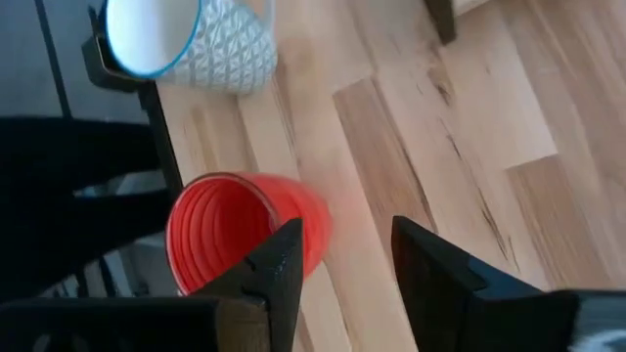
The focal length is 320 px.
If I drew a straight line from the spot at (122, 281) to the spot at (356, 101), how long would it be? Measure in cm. Just about 159.7 cm.
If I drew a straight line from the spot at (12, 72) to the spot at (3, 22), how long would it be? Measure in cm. Just about 32.0 cm.
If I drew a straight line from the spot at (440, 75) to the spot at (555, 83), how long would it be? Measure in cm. Just about 7.1 cm.
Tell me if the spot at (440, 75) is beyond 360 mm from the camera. No.
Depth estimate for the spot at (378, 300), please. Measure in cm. 25.6 cm or so.
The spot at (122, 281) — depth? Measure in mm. Roughly 1442 mm from the viewpoint.
